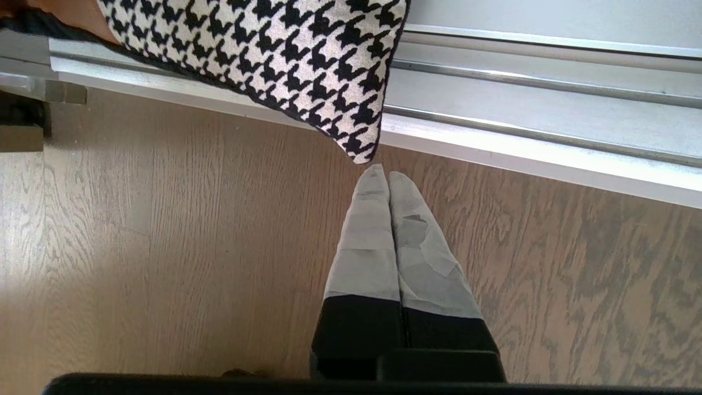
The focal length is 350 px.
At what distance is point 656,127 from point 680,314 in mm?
195

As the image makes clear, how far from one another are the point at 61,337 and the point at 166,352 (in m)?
0.284

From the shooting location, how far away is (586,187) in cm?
33.6

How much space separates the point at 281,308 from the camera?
1.570 feet

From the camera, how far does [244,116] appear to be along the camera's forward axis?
1.474 feet

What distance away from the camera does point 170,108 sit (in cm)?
48.4

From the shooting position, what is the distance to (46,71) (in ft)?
1.530

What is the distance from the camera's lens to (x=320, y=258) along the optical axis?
446mm

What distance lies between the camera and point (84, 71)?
0.440 meters

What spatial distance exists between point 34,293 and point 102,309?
193mm

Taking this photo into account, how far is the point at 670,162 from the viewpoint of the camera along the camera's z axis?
0.255m

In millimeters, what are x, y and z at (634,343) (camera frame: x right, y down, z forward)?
(276, 143, 342)

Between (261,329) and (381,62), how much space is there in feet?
1.395

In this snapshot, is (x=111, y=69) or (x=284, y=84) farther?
(x=111, y=69)

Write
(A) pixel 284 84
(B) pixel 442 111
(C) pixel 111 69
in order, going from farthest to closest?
(C) pixel 111 69
(B) pixel 442 111
(A) pixel 284 84

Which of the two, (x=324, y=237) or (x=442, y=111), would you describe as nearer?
(x=442, y=111)

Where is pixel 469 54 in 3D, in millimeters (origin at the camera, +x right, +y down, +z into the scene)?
(93, -115, 283)
